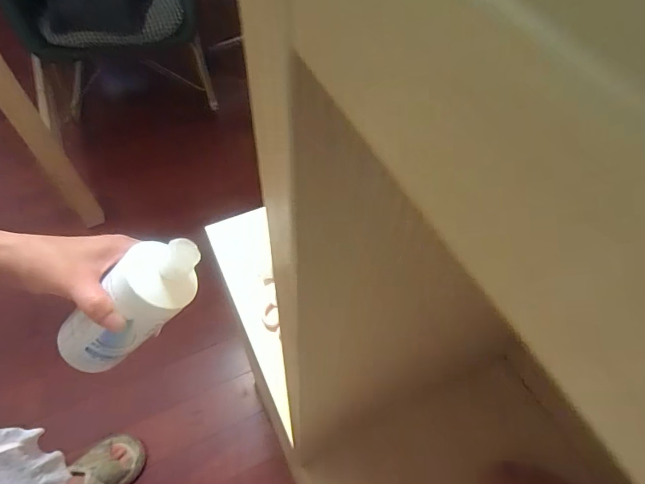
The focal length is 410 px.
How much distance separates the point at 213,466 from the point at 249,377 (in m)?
0.240

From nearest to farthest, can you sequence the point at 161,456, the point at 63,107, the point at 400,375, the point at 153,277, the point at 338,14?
the point at 338,14, the point at 153,277, the point at 400,375, the point at 161,456, the point at 63,107

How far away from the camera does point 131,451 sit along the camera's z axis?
3.507 feet

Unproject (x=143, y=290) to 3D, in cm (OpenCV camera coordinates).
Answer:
(-13.8, 3.7, 31.9)

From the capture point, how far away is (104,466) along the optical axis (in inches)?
39.63

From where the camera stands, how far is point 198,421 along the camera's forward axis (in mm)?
1148

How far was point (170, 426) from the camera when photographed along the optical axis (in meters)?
1.135

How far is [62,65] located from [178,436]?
4.729 ft

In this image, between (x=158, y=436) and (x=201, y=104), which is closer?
(x=158, y=436)

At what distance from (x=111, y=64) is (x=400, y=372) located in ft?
5.654

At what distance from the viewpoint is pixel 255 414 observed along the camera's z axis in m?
1.166

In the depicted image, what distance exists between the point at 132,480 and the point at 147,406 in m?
0.178

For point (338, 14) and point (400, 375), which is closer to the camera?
point (338, 14)

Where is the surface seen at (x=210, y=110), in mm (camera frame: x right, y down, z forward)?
(-477, -562, 1769)

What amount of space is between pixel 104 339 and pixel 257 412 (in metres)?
0.909

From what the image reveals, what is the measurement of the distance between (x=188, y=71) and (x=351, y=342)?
1569mm

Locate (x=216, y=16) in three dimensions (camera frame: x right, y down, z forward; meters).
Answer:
(-0.494, -1.044, 1.919)

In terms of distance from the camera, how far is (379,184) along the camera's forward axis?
0.357 m

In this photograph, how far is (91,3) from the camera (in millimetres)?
1722

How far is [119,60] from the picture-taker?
1619mm

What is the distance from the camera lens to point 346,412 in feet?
1.487

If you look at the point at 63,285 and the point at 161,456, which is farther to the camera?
the point at 161,456

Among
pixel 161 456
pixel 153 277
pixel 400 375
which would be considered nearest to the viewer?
pixel 153 277
